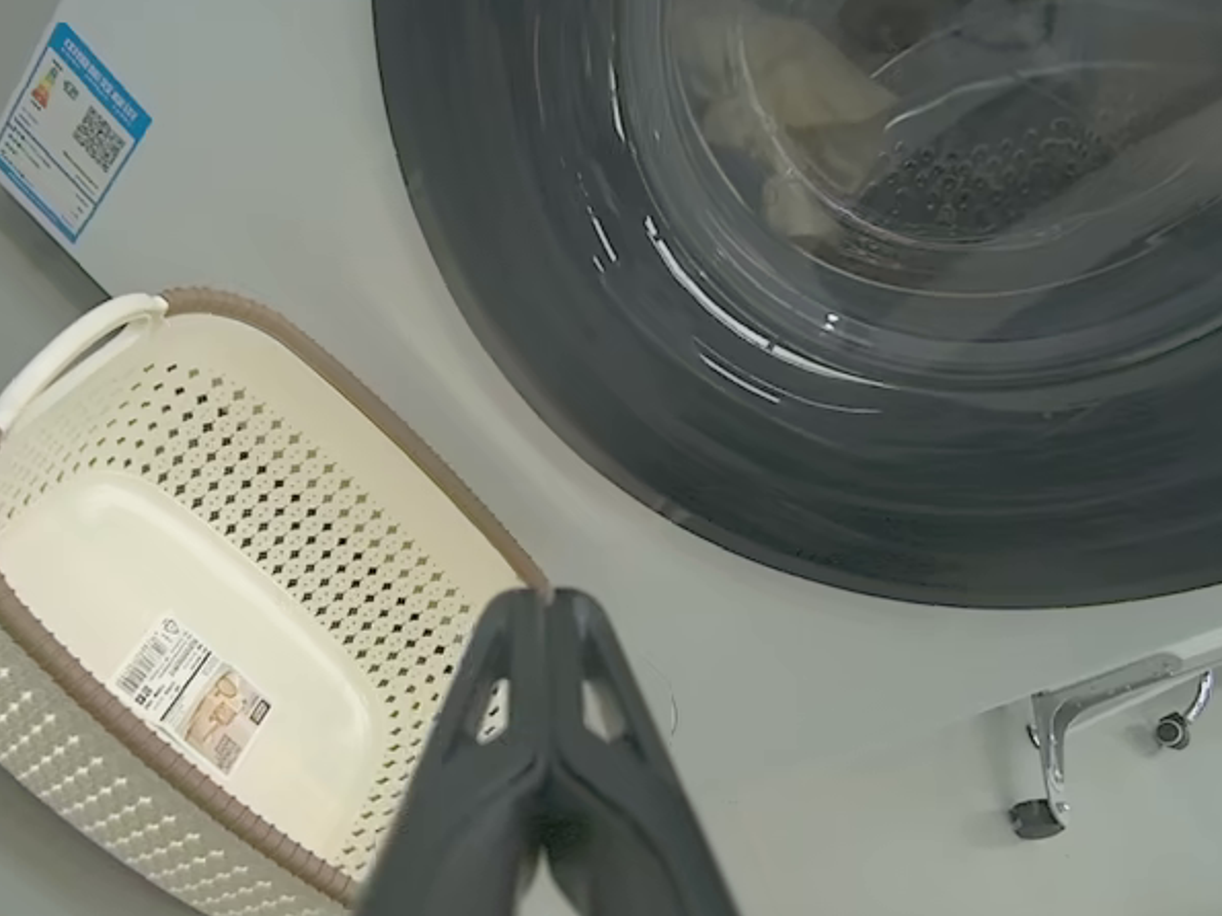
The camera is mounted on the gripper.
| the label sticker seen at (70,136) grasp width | 7 centimetres |
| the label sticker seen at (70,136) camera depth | 53 centimetres |
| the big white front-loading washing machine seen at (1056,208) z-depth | 41 centimetres |
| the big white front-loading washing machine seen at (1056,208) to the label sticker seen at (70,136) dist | 48 centimetres |
